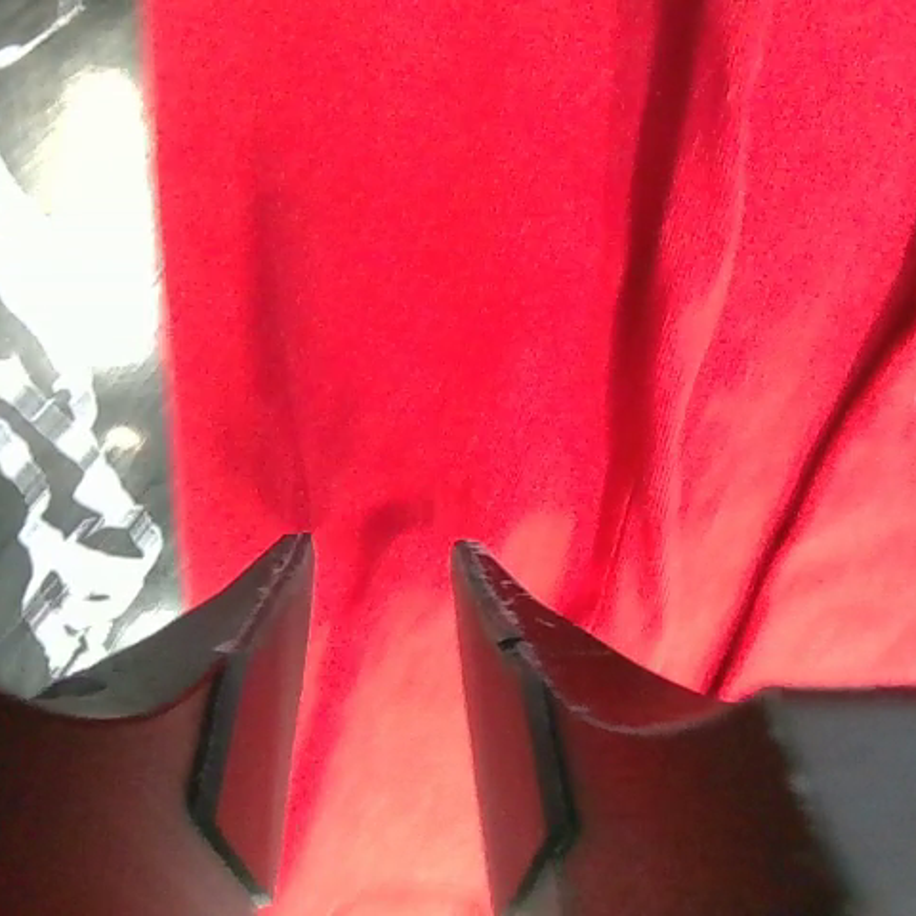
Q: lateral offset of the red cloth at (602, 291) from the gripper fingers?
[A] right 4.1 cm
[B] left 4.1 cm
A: A
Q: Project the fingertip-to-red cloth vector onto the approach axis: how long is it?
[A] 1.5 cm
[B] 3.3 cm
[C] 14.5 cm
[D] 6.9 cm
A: B
